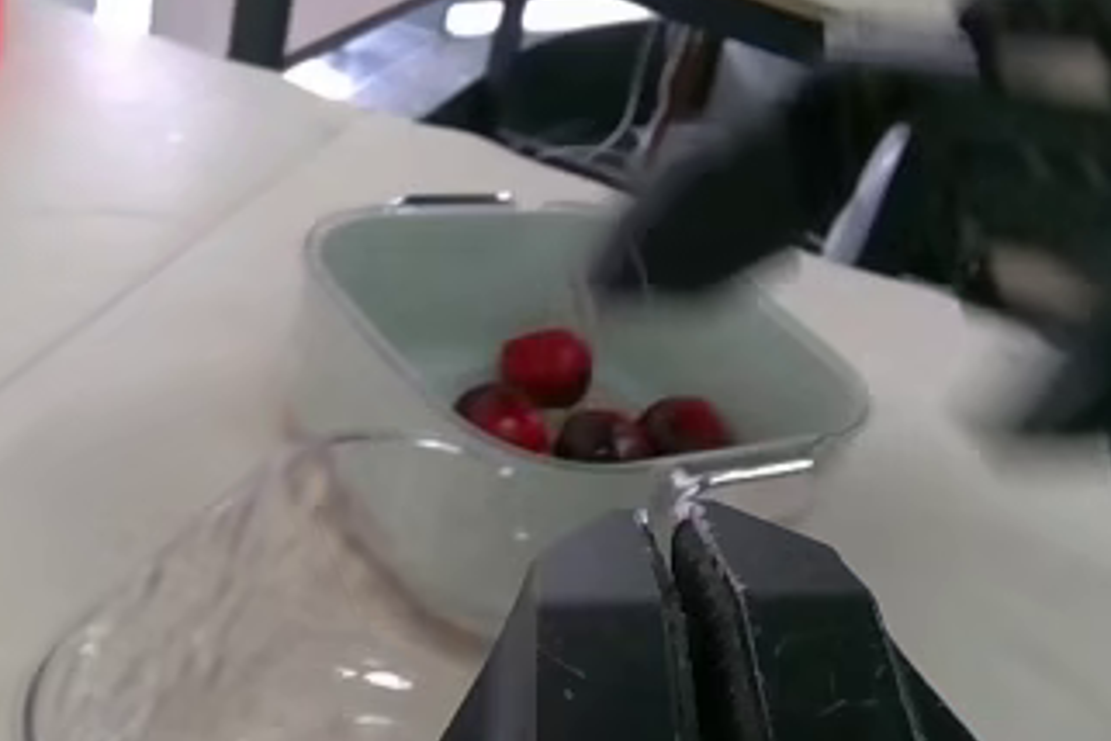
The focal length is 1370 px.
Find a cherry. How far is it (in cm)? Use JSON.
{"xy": [548, 361], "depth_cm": 45.0}
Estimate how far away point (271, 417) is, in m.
0.454
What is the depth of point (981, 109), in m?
0.231
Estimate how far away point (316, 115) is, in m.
0.731
